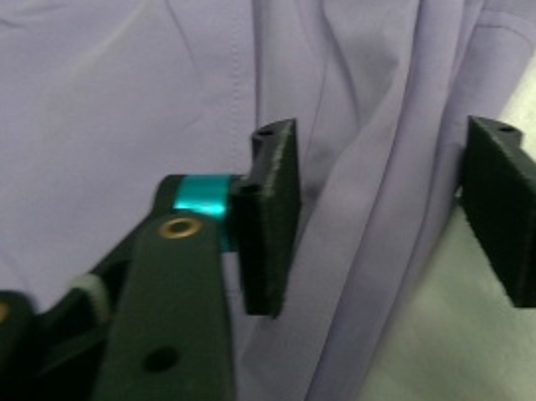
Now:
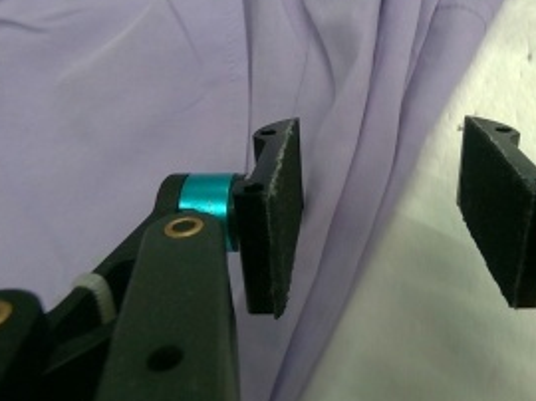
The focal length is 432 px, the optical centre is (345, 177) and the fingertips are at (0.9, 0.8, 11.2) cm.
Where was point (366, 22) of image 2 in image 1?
[399, 43]
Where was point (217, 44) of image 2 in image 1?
[220, 54]
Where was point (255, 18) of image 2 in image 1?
[265, 27]
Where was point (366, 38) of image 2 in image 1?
[399, 61]
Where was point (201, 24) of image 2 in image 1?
[203, 31]
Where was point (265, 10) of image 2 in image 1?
[277, 20]
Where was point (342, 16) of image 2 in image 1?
[370, 34]
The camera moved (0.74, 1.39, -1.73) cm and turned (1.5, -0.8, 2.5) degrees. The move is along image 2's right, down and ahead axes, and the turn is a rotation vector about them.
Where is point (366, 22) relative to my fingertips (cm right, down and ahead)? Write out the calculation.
Match in image 1: (399, 43)
Lens distortion: small
Without the rotation = (399, 43) rotated by (-1.5, 0.8, -2.5) degrees = (399, 53)
Shift in x = 399 - 366 = 33 px
Pixels from centre = 399 - 345 = 54 px
Depth = (focal length * move right - pixels from centre * move ahead) / shift = (432 * 0.74 - 54 * (-1.73)) / 33 = (319.68 - (-93.42)) / 33 = 413.1 / 33 = 12.5 cm
Right of the camera = (x - centre x) * depth / focal length = (366 - 345) * 12.5 / 432 = 0.6 cm
Down from the camera = (y - centre y) * depth / focal length = (22 - 177) * 12.5 / 432 = -4.5 cm
From the fingertips = (right, down, depth) - fingertips = (0.6, -4.5, 12.5) - (0.9, 0.8, 11.2) = (-0.3, -5.3, 1.3) cm
Between the fingers? no
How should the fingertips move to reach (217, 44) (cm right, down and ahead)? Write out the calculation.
Match in image 1: (220, 54)
Lens distortion: small
Without the rotation = (220, 54) rotated by (-1.5, 0.8, -2.5) degrees = (222, 72)
Shift in y = 72 - 44 = 28 px
Pixels from centre = 72 - 177 = -105 px
Depth = (focal length * move down - pixels from centre * move ahead) / shift = (432 * 1.39 - (-105) * (-1.73)) / 28 = (600.48 - 181.65) / 28 = 418.83 / 28 = 15.0 cm
Right of the camera = (x - centre x) * depth / focal length = (217 - 345) * 15.0 / 432 = -4.4 cm
Down from the camera = (y - centre y) * depth / focal length = (44 - 177) * 15.0 / 432 = -4.6 cm
From the fingertips = (right, down, depth) - fingertips = (-4.4, -4.6, 15.0) - (0.9, 0.8, 11.2) = (-5.3, -5.4, 3.8) cm
Between the fingers? no
